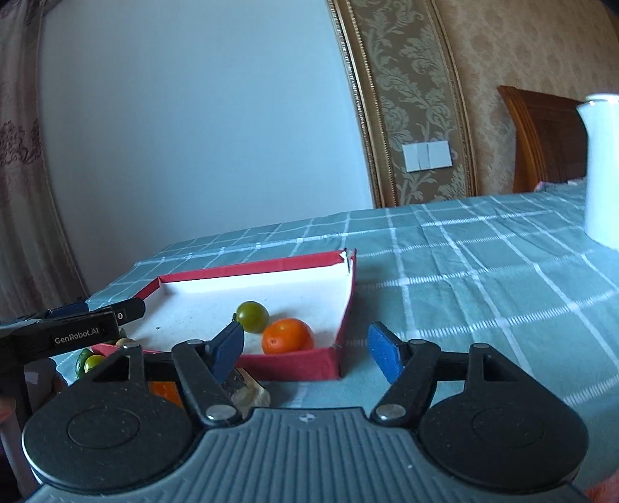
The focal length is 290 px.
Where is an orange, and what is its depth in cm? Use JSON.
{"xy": [284, 336], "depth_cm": 23.1}
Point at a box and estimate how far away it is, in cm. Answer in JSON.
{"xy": [192, 304], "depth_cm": 38.7}
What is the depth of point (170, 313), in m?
0.371
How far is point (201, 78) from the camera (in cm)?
79.0
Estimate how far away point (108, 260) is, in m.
0.972
